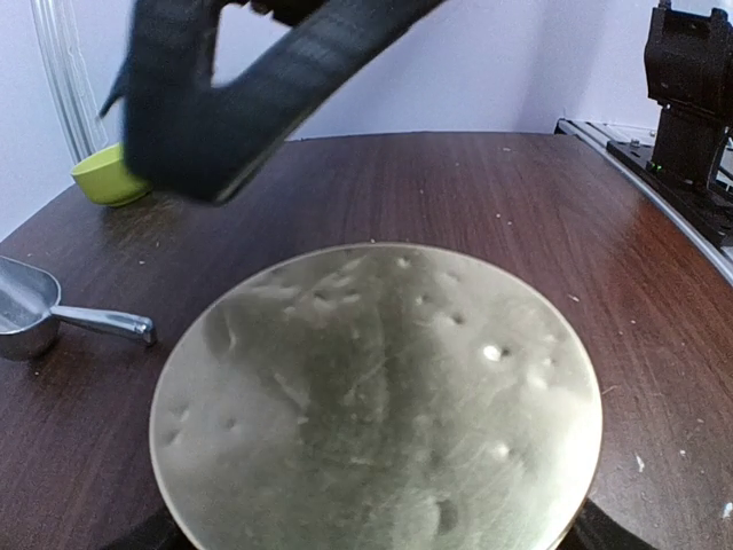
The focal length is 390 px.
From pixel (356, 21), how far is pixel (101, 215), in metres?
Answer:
Just about 0.396 m.
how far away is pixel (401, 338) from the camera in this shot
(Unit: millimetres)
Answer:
71 mm from the camera.
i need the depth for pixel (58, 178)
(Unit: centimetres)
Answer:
Estimated at 44.8 cm.
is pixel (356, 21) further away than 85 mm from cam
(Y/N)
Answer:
N
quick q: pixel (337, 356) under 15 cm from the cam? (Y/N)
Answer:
Y
